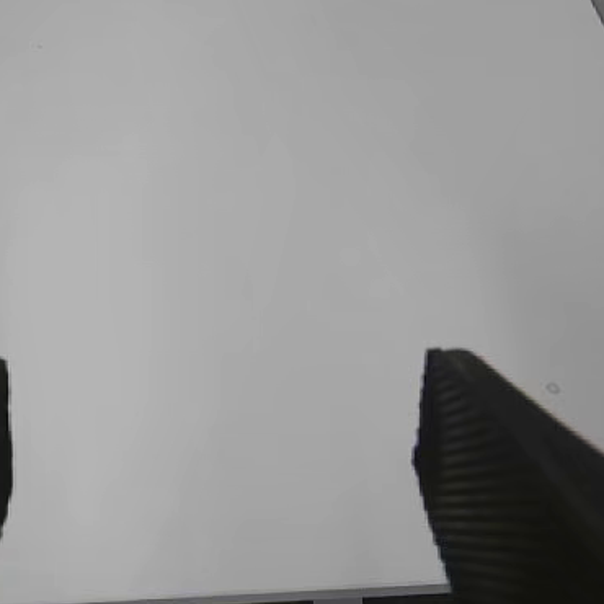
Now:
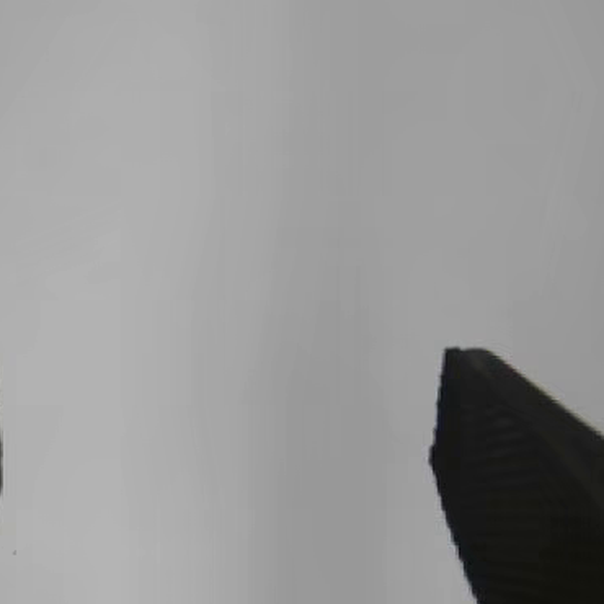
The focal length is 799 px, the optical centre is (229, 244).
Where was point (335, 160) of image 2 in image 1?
[281, 104]
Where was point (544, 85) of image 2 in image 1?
[456, 45]
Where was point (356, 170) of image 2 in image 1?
[302, 109]
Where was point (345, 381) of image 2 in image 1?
[317, 268]
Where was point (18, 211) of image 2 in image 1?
out of view
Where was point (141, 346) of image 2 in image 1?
[110, 254]
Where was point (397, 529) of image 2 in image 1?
[392, 393]
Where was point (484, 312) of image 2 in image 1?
[440, 205]
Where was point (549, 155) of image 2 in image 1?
[472, 90]
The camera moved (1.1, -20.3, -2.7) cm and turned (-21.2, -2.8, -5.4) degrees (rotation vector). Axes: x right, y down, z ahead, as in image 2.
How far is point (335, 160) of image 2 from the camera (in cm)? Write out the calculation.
Match in image 1: (281, 104)
Lens distortion: small
Corrected for the turn = (281, 104) rotated by (21.2, 2.8, 5.4) degrees = (362, -231)
Shift in y = -231 - 160 = -391 px
Pixels from centre = -231 - 244 = -475 px
Depth = (focal length × move down - pixels from centre × move ahead) / shift = (799 × (-20.3) - (-475) × (-2.7)) / (-391) = (-16219.7 - 1282.5) / (-391) = -17502.2 / (-391) = 44.8 cm
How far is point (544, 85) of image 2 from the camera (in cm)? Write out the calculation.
Match in image 1: (456, 45)
Lens distortion: small
Corrected for the turn = (456, 45) rotated by (21.2, 2.8, 5.4) degrees = (582, -295)
Shift in y = -295 - 85 = -380 px
Pixels from centre = -295 - 244 = -539 px
Depth = (focal length × move down - pixels from centre × move ahead) / shift = (799 × (-20.3) - (-539) × (-2.7)) / (-380) = (-16219.7 - 1455.3) / (-380) = -17675 / (-380) = 46.5 cm
